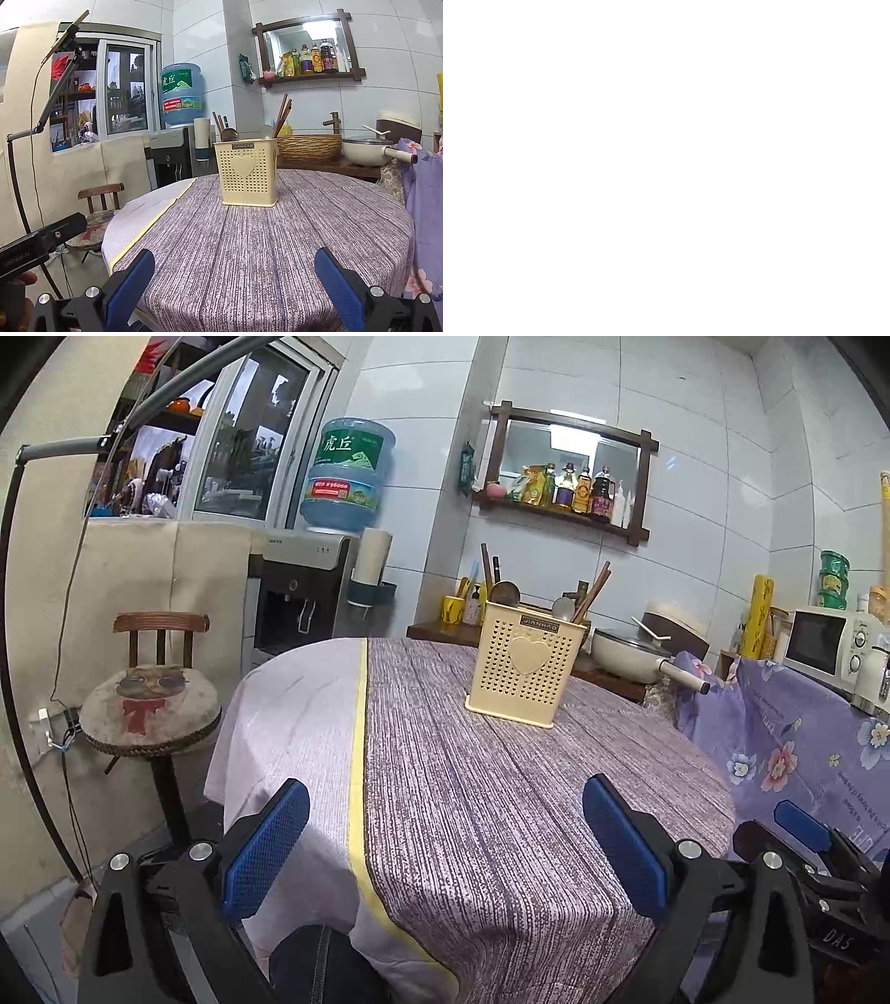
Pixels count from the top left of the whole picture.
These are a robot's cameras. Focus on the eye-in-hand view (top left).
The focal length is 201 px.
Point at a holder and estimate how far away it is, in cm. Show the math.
Position in the image: (250, 174)
Edge pixels: (219, 177), (276, 170)
Apparent span = sqrt((276 - 219)^2 + (177 - 170)^2) = 57 px
True span ≈ 13.6 cm
Depth = focal length * true span / apparent span = 201 * 13.6 / 57 = 48.0 cm
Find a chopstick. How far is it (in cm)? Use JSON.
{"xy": [280, 114], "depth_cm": 43.8}
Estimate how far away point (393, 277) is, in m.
0.192
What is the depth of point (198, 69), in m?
1.061
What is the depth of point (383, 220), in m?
0.311
